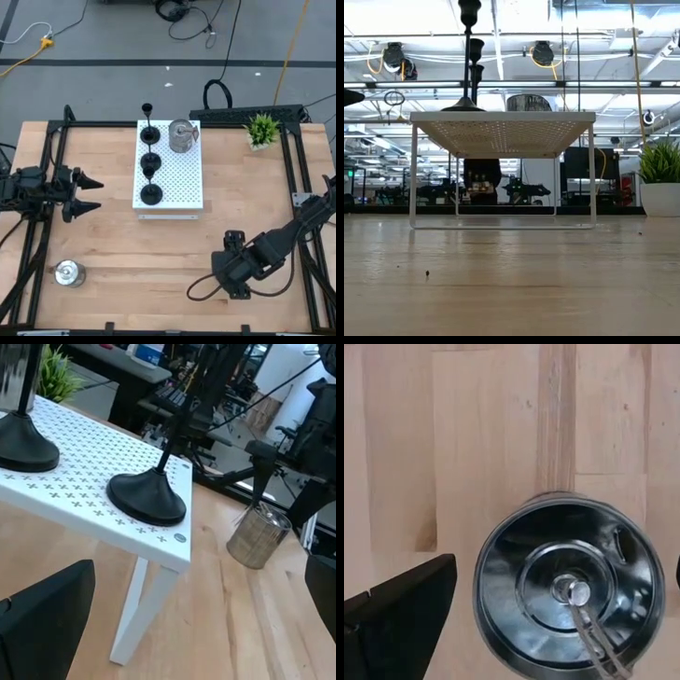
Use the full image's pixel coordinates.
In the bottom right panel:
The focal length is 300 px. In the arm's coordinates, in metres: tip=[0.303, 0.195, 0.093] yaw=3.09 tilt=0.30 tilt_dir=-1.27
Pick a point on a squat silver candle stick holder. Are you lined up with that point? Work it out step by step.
Squat silver candle stick holder: pixel (568, 589)
Where the gripper would land: (565, 562)
Offset right in the image ~ 0.002 m
Offset up in the image ~ -0.010 m
Image right, in the arm's axes = (cos(yaw), sin(yaw)) = (cos(3.09), sin(3.09)) = (-0.999, 0.052)
Image up, in the arm's axes = (-sin(yaw), cos(yaw)) = (-0.052, -0.999)
Move = offset right * image right + offset up * image up = 0.002 * (-0.999, 0.052) + (-0.010) * (-0.052, -0.999) = (-0.001, 0.010) m
Goal = tip + move = (0.303, 0.195) + (-0.001, 0.010) = (0.302, 0.205) m
Length of the move = sqrt((-0.001)**2 + 0.010**2) = 0.010 m
Lined up (within 0.02 m)? 0.010 < 0.02, so yes
